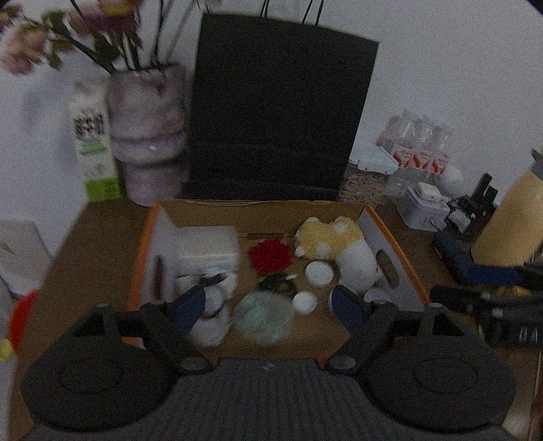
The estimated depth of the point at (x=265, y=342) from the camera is 22 centimetres.
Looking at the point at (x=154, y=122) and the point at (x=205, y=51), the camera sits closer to the point at (x=205, y=51).
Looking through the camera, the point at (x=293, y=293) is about 32 centimetres away.
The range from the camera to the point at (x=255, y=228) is 38 centimetres.
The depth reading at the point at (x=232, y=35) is 26 centimetres.
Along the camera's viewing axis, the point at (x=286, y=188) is 42 centimetres out.
